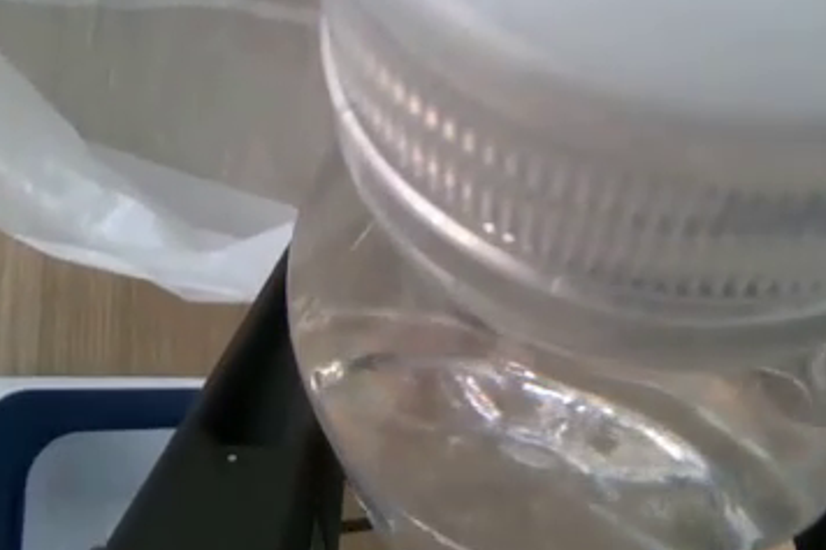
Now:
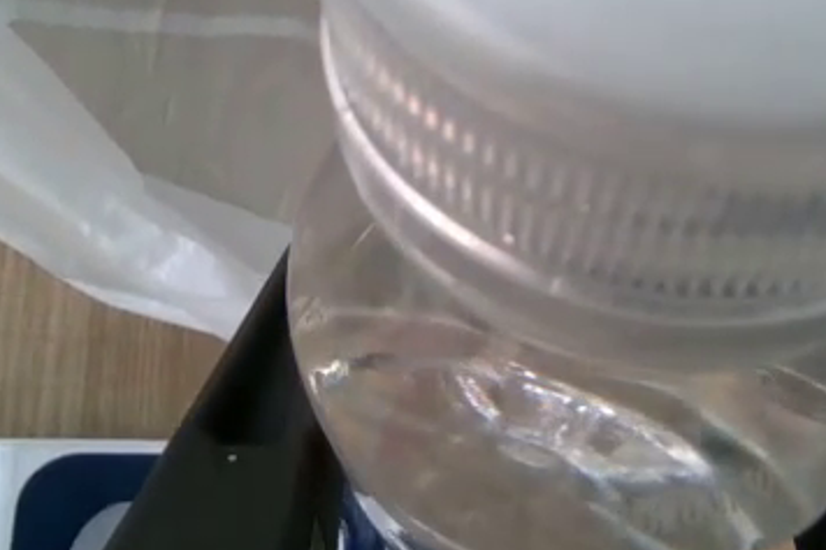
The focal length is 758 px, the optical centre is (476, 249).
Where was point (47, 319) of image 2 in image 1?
[1, 276]
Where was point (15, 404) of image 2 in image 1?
out of view
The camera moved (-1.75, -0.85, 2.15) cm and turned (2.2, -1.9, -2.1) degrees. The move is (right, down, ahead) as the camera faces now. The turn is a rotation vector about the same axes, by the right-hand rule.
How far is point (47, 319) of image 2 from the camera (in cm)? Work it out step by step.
Match in image 1: (1, 276)
Lens distortion: small
Without the rotation = (1, 276) rotated by (-2.2, 1.9, 2.1) degrees = (33, 288)
Shift in y = 288 - 319 = -31 px
Pixels from centre = 288 - 249 = 39 px
Depth = (focal length * move down - pixels from centre * move ahead) / shift = (758 * (-0.85) - 39 * 2.15) / (-31) = (-644.3 - 83.85) / (-31) = -728.15 / (-31) = 23.5 cm
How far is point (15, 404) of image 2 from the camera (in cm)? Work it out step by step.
Match in image 1: out of view, so can't triangulate
Depth ≈ 22.2 cm
